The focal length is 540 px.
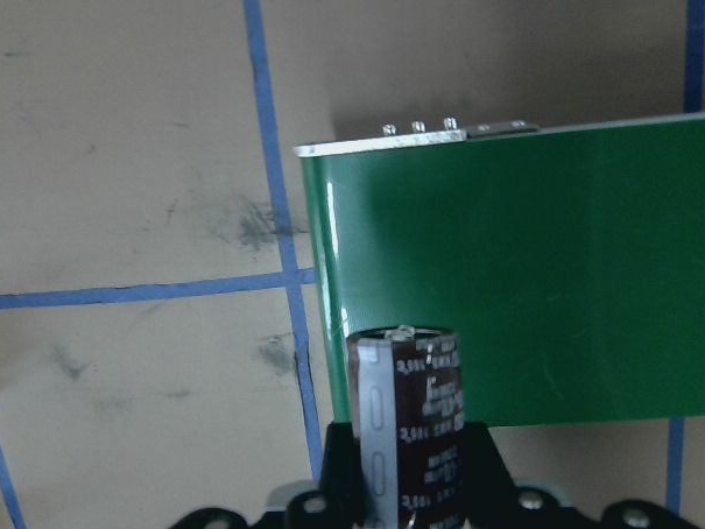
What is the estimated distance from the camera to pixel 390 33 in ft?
1.002

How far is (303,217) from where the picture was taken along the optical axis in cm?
33.8

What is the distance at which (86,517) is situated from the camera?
417 mm

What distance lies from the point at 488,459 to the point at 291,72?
25.3 cm

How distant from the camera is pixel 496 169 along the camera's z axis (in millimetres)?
253

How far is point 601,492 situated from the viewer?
14.53 inches

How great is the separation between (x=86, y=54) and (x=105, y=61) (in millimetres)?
12

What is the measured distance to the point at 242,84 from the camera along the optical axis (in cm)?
32.1

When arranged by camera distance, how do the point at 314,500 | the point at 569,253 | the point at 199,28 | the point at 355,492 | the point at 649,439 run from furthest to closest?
the point at 649,439, the point at 199,28, the point at 569,253, the point at 355,492, the point at 314,500

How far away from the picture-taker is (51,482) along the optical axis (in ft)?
1.349

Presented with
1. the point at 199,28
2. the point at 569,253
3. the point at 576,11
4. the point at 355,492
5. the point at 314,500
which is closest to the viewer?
the point at 314,500

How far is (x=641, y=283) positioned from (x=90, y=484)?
40.0 cm

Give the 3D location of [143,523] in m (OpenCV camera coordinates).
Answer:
(-0.158, 0.197, 0.413)

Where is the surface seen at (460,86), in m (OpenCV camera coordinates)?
(0.063, -0.103, 0.309)

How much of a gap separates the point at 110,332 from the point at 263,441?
13.0 cm

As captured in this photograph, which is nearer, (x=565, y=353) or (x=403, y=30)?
(x=565, y=353)

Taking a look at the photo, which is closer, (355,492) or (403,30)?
(355,492)

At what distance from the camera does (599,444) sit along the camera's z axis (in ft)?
1.181

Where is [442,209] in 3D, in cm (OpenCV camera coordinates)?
(4.4, -2.7, 26.0)

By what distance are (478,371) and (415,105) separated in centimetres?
15.5

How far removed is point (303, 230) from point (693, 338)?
0.222 meters

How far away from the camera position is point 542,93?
30.5cm

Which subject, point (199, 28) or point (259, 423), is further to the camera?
point (259, 423)
